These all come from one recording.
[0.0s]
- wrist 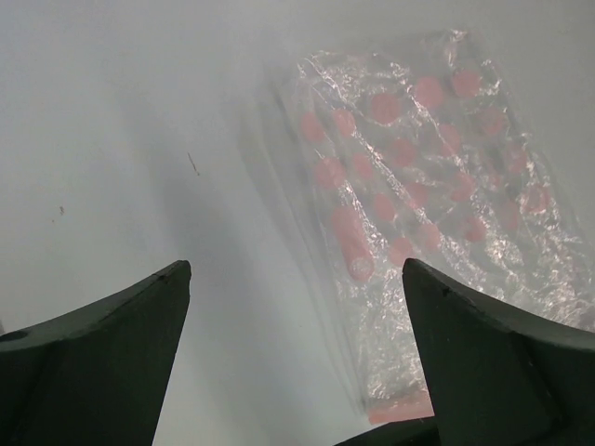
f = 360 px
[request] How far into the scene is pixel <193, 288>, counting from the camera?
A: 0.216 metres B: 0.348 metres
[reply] B
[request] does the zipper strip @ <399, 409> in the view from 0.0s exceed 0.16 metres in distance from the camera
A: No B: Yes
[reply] B
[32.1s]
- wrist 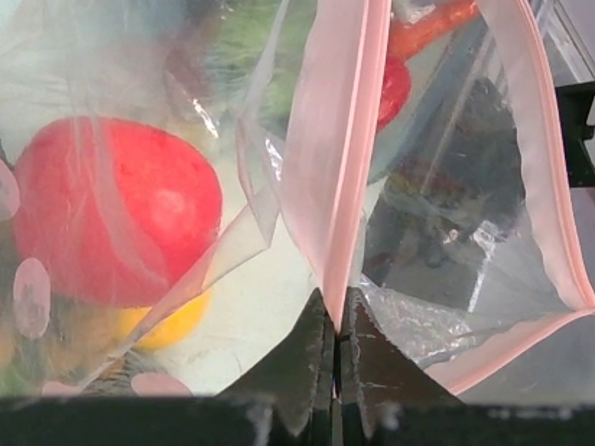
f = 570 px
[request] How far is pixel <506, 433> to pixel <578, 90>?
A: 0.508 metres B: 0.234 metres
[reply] A
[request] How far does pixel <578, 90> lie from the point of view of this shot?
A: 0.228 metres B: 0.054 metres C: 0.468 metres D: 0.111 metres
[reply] C
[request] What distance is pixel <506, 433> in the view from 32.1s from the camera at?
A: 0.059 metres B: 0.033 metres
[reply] B
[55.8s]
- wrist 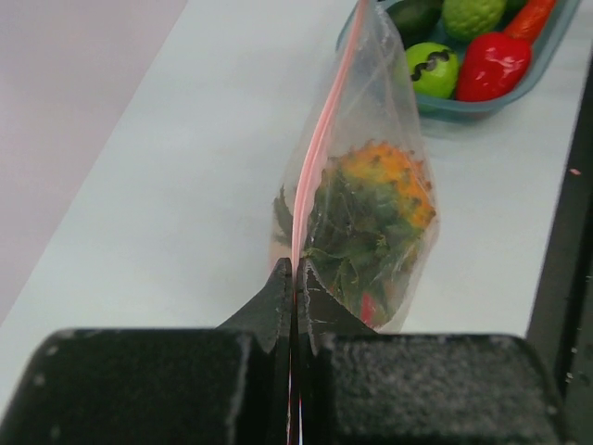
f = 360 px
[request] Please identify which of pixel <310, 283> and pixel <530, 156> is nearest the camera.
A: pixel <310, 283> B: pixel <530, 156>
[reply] A
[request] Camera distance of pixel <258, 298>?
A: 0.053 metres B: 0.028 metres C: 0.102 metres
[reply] C
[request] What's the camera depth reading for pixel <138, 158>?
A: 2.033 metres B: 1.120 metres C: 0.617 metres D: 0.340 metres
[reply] C
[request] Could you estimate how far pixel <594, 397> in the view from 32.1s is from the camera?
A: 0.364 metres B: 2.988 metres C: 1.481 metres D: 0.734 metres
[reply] D
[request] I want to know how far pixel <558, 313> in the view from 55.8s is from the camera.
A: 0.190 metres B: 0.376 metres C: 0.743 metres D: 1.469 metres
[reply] B
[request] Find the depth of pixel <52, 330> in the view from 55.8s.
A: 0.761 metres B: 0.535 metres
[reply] B
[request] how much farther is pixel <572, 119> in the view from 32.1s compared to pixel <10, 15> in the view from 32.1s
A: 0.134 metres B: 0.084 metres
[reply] A
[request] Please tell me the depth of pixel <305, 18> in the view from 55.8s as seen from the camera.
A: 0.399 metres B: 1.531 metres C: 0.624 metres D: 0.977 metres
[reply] C
